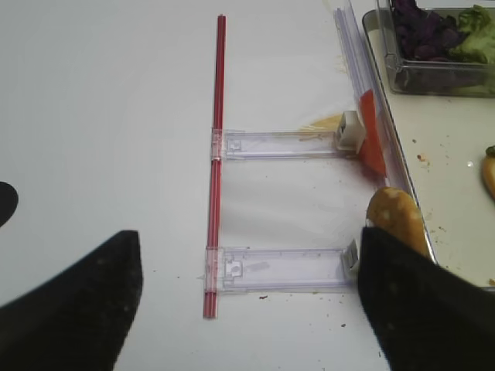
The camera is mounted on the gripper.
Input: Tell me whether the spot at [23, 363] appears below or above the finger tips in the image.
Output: below
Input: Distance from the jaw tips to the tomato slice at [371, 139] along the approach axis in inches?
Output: approximately 9.4 inches
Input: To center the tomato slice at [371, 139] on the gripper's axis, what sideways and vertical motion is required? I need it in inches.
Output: 4.6 inches right; 1.4 inches down
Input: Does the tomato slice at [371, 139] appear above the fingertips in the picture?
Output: yes
